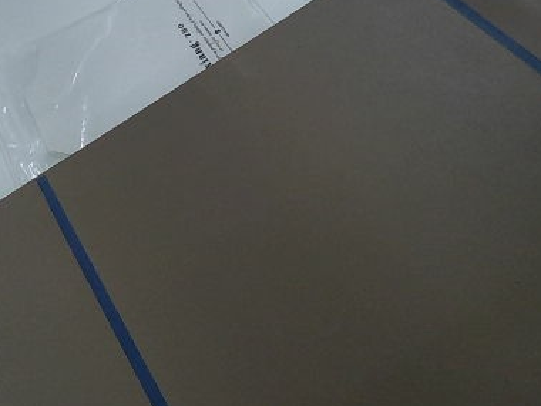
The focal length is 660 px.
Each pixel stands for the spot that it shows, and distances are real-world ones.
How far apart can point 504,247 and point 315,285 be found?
0.139 metres

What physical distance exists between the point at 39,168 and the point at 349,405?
449 millimetres

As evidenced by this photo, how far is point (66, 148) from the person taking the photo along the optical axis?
2.417 ft

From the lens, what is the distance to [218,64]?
2.038ft

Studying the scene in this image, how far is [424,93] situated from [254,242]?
0.194 m

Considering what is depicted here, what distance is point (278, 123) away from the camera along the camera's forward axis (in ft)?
1.902

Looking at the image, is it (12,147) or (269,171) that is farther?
(12,147)

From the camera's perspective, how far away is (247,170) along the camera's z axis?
56.2 cm

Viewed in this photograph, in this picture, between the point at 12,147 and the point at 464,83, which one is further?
the point at 12,147

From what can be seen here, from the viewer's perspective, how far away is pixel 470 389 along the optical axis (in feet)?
1.495

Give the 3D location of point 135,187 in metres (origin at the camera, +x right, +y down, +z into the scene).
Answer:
(-0.118, -0.014, 0.573)

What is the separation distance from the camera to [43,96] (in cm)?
78.1

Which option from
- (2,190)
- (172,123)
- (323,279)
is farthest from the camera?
(2,190)

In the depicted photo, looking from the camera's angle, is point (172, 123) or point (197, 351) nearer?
point (197, 351)

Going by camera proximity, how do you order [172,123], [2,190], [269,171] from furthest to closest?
[2,190] → [172,123] → [269,171]

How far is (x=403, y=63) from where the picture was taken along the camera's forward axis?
1.923ft

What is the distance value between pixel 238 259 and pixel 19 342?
188 mm

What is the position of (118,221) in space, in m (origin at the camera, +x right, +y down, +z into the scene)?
(-0.130, 0.016, 0.559)

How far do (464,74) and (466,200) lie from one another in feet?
0.391

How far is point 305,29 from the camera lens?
0.623 metres

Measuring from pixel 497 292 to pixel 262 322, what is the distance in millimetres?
168

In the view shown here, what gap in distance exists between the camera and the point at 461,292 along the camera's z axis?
0.486m

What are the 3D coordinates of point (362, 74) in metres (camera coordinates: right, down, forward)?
(0.080, -0.113, 0.588)
